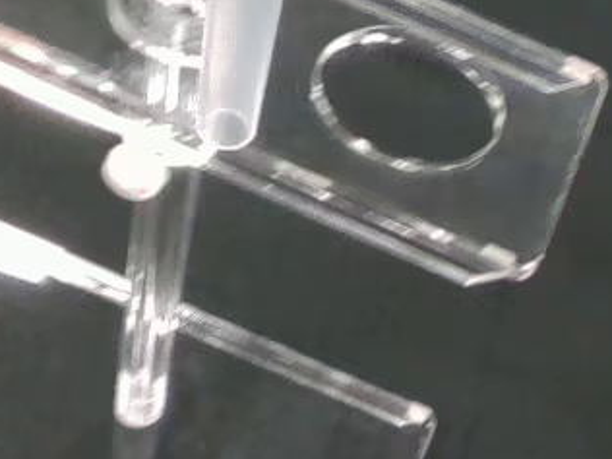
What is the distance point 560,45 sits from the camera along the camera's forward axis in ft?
1.979

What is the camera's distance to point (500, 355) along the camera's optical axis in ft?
1.537

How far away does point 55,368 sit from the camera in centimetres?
42.8

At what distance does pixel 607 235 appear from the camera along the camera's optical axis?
52.3 centimetres

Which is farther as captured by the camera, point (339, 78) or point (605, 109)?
point (605, 109)

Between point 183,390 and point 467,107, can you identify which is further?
point 183,390

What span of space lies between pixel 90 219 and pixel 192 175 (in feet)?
0.524

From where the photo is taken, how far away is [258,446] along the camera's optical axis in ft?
1.382

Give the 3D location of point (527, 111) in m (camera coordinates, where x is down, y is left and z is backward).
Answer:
(-0.029, -0.053, -0.283)

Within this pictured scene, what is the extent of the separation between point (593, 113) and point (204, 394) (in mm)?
200

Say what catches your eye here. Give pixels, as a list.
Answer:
- clear acrylic two-tier funnel stand (440, 215)
- translucent white plastic funnel (231, 2)

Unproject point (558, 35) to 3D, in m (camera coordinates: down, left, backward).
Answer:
(-0.100, -0.130, -0.609)

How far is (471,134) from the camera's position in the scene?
10.77 inches

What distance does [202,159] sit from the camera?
0.265 m

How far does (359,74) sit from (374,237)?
0.144ft

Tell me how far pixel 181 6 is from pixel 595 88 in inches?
4.01

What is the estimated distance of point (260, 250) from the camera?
48.0 centimetres

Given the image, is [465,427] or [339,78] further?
[465,427]
